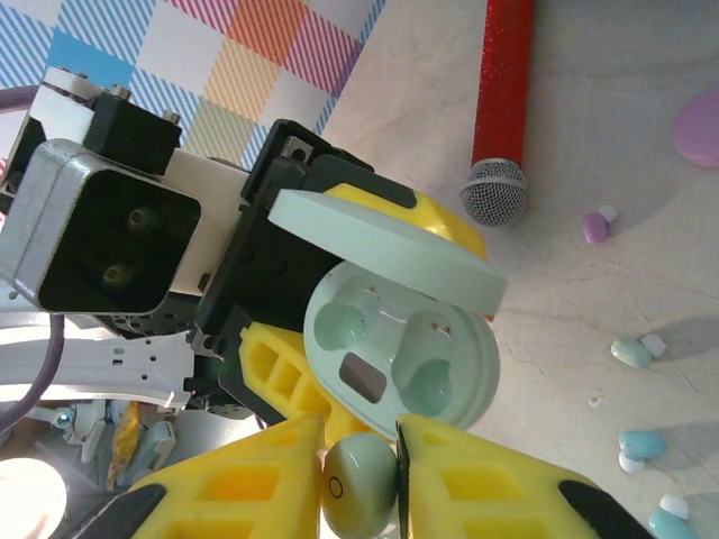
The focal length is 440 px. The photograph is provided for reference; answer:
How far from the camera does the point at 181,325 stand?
27.1 cm

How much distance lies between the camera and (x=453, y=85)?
0.451 meters

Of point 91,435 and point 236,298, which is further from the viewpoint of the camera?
point 91,435

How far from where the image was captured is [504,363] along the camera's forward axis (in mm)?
333

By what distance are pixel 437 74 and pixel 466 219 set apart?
0.603ft

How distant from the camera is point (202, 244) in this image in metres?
0.166

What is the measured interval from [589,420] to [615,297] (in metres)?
0.081

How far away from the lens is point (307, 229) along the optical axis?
9.3 cm

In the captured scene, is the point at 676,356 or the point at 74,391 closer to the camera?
the point at 676,356

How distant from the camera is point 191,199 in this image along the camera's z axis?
0.134 m

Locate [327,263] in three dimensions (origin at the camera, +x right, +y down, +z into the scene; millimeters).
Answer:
(-11, -3, 181)

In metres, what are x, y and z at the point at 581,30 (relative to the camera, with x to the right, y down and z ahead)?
(0.180, -0.190, 0.346)

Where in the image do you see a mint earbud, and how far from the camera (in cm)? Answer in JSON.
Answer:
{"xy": [360, 485], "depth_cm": 8.0}

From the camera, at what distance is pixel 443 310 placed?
0.108m

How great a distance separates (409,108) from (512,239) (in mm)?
226

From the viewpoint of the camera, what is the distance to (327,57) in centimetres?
66.0

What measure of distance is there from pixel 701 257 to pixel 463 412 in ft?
0.759

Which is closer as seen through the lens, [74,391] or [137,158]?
[137,158]
